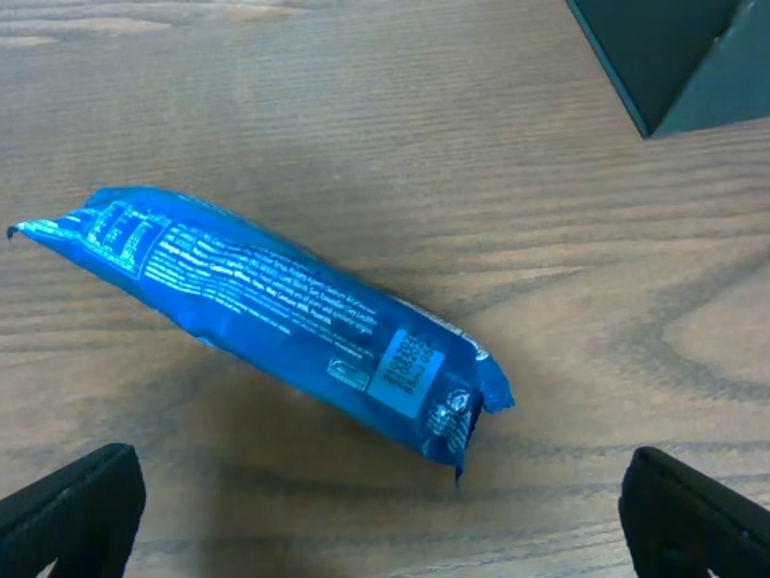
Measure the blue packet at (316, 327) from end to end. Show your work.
True size ≈ 15.5 cm
Edges: (84, 207), (479, 412)
Size in the image = √((479 − 84)² + (412 − 207)²) = 445 px
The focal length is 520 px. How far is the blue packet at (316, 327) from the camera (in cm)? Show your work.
Distance from the camera = focal length × true size / size in the image = 520 × 15.5 / 445 = 18.1 cm
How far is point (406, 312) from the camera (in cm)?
17.1
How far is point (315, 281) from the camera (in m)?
0.171
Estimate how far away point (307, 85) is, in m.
0.263
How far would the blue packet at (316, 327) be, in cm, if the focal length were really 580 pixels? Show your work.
Distance from the camera = focal length × true size / size in the image = 580 × 15.5 / 445 = 20.2 cm
